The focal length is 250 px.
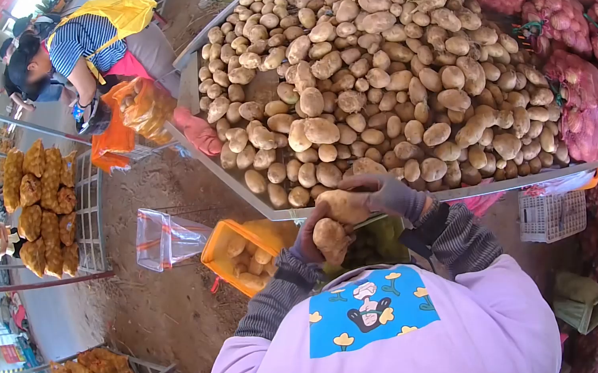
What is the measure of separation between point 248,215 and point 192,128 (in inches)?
34.85

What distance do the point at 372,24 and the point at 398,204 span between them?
0.507 m

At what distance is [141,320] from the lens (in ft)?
5.741

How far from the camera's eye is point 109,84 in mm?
1994

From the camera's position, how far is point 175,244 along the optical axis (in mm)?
1032

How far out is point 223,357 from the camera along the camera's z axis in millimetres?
311

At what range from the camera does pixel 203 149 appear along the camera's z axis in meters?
0.714

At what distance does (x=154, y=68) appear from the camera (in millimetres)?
938

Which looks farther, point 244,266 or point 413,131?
point 244,266

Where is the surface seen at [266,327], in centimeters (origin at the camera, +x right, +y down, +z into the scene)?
(-5.7, 24.6, 37.4)

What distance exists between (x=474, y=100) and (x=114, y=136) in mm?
1716

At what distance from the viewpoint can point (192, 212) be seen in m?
1.643

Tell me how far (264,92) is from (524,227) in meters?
1.914

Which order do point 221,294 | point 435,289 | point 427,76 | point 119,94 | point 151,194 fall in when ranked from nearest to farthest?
point 435,289, point 427,76, point 119,94, point 221,294, point 151,194

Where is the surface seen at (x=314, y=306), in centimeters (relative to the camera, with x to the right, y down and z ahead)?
(2.1, 16.4, 30.7)

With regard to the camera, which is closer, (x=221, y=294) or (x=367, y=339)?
(x=367, y=339)

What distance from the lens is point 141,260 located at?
977 millimetres

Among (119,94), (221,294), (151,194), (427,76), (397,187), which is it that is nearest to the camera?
(397,187)

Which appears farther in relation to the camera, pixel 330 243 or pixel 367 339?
pixel 330 243

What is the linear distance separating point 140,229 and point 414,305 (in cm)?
118.2

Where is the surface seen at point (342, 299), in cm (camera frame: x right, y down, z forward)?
(5.7, 15.2, 30.2)

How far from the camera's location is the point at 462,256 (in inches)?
13.17

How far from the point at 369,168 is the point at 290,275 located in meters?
0.296
